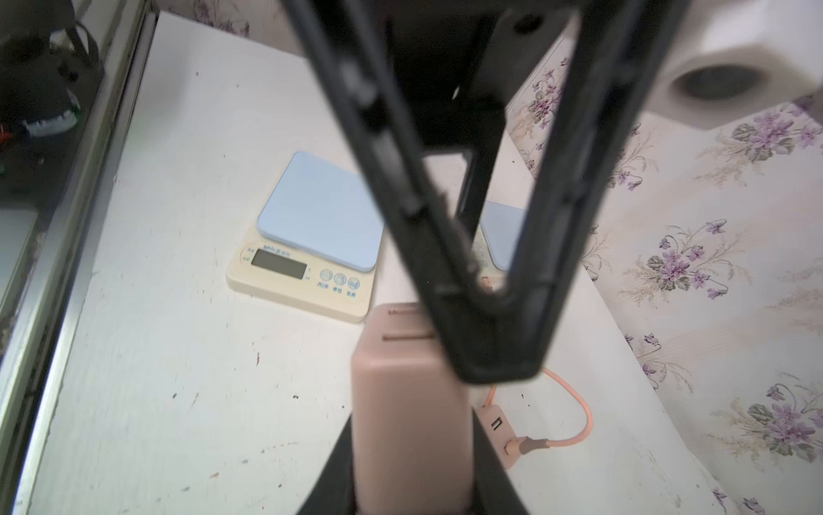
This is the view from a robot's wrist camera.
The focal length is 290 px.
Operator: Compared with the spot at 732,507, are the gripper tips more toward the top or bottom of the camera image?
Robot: The gripper tips are closer to the top edge than the spot at 732,507.
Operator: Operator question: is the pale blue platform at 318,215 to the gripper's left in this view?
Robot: Yep.
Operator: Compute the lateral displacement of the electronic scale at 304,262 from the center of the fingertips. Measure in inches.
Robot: Just about 4 in to the left.
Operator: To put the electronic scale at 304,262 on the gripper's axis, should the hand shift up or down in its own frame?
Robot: The gripper should go down.
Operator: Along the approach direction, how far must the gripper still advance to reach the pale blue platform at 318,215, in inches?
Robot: Roughly 9 in ahead of the tips.
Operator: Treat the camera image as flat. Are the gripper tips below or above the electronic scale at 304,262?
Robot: In the camera image, the gripper tips are below the electronic scale at 304,262.
